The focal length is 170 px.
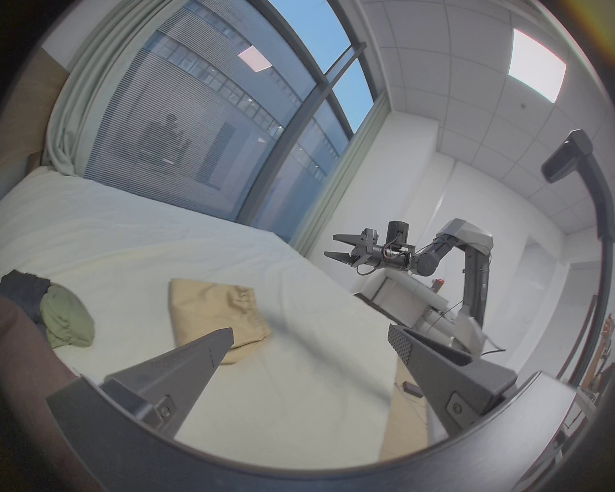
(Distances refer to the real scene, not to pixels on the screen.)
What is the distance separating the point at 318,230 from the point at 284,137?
46.42 inches

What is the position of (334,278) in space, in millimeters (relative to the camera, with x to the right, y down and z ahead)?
(357, 415, 2151)

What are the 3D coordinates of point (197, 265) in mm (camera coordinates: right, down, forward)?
(-389, 65, 522)

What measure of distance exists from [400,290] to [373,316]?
1.635 meters

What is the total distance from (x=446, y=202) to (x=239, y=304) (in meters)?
3.069

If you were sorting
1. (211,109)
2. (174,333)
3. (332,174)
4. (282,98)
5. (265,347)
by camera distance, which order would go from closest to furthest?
1. (174,333)
2. (265,347)
3. (211,109)
4. (282,98)
5. (332,174)

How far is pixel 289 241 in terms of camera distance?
6.996 feet

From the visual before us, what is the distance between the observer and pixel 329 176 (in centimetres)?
187.3

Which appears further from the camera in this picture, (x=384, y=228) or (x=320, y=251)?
(x=320, y=251)

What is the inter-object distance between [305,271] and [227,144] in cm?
112.3

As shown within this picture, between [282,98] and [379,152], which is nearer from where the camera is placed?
[282,98]

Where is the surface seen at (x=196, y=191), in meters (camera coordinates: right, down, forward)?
(-0.847, -0.421, 1.091)

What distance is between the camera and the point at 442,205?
7.049 ft

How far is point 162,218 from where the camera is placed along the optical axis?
64.4 cm

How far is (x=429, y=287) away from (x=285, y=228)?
7.355 ft

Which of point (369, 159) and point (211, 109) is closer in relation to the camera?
point (211, 109)

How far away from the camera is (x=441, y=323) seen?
1.746 meters

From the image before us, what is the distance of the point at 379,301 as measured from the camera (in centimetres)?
239.5

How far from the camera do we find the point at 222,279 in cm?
54.3

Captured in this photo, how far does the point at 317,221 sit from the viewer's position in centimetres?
203.8

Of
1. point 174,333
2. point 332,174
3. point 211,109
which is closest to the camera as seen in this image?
point 174,333

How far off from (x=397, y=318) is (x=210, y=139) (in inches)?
121.53

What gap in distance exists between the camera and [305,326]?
55.6 centimetres
